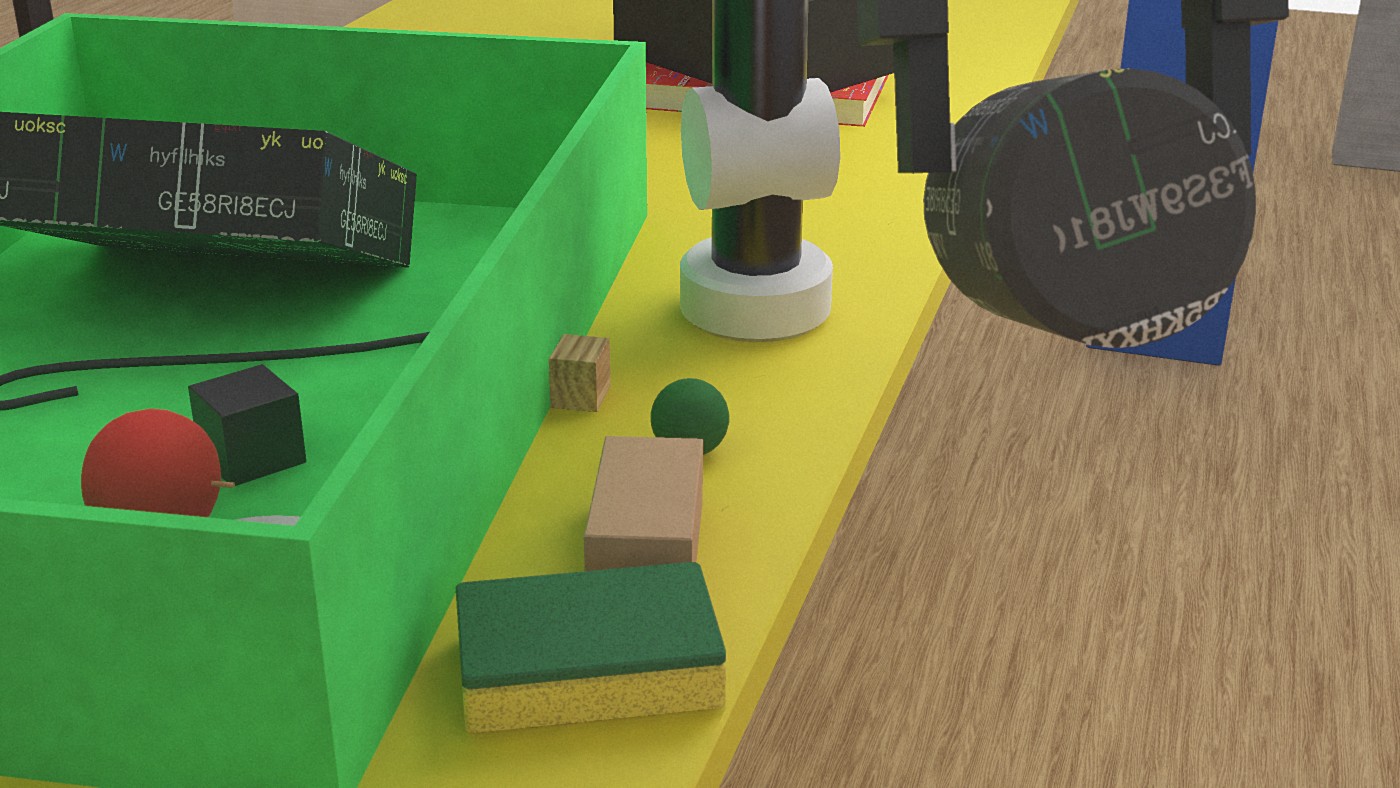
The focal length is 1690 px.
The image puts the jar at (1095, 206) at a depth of 53.4 cm.
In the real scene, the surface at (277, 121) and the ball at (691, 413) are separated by 46.7 cm, point to point.
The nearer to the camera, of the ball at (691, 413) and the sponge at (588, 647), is the sponge.
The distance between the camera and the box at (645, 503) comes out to 74.8 cm.
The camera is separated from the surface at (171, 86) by 114.9 cm.
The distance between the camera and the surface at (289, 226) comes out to 90.3 cm.
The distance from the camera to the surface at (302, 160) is 90.2 cm.
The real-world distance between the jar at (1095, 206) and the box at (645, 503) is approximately 28.2 cm.
